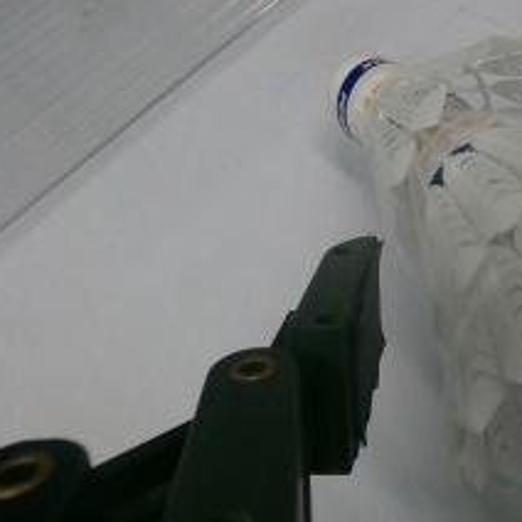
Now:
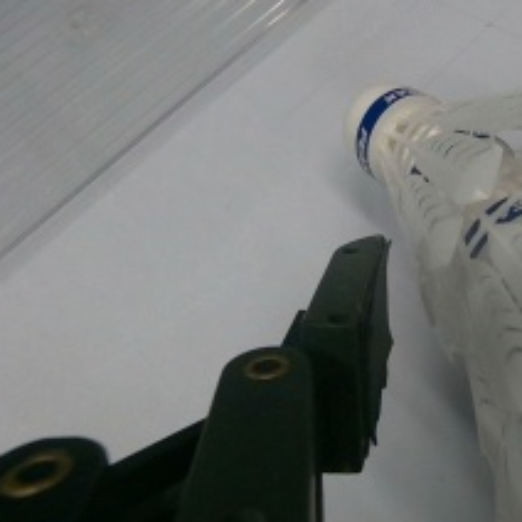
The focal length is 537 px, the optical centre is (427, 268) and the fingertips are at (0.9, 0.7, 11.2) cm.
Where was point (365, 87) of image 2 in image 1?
[345, 59]
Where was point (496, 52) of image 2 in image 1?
[466, 32]
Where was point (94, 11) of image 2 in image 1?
[104, 0]
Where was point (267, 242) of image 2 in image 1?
[259, 199]
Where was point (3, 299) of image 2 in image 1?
[22, 251]
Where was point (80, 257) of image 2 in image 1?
[91, 214]
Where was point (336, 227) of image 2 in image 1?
[321, 185]
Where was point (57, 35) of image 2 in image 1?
[70, 22]
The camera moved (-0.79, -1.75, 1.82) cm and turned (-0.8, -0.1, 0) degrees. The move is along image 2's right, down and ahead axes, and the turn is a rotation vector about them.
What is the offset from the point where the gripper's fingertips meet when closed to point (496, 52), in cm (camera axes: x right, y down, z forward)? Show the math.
Match in image 1: (466, 32)
Lens distortion: small
With the camera's turn undone = (466, 32) rotated by (0.8, 0.1, 0) degrees = (467, 23)
Shift in x = 467 - 496 = -29 px
Pixels from centre = 467 - 427 = 40 px
Depth = (focal length × move right - pixels from centre × move ahead) / shift = (537 × (-0.79) - 40 × 1.82) / (-29) = (-424.23 - 72.8) / (-29) = -497.03 / (-29) = 17.1 cm
Right of the camera = (x - centre x) × depth / focal length = (496 - 427) × 17.1 / 537 = 2.2 cm
Down from the camera = (y - centre y) × depth / focal length = (52 - 268) × 17.1 / 537 = -6.9 cm
Offset = (right, down, depth) - fingertips = (2.2, -6.9, 17.1) - (0.9, 0.7, 11.2) = (1.3, -7.6, 5.9) cm
Is that point where the fingertips would close? no
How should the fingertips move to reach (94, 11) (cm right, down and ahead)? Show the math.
Match in image 1: (104, 0)
Lens distortion: small
With the camera's turn undone = (104, 0) rotated by (0.8, 0.1, 0) degrees = (103, -9)
Shift in y = -9 - 11 = -20 px
Pixels from centre = -9 - 268 = -277 px
Depth = (focal length × move down - pixels from centre × move ahead) / shift = (537 × (-1.75) - (-277) × 1.82) / (-20) = (-939.75 - (-504.14)) / (-20) = -435.61 / (-20) = 21.8 cm
Right of the camera ≈ -13.7 cm
Down from the camera ≈ -10.6 cm
Offset = (right, down, depth) - fingertips = (-13.7, -10.6, 21.8) - (0.9, 0.7, 11.2) = (-14.6, -11.3, 10.6) cm
Is that point where the fingertips would close? no
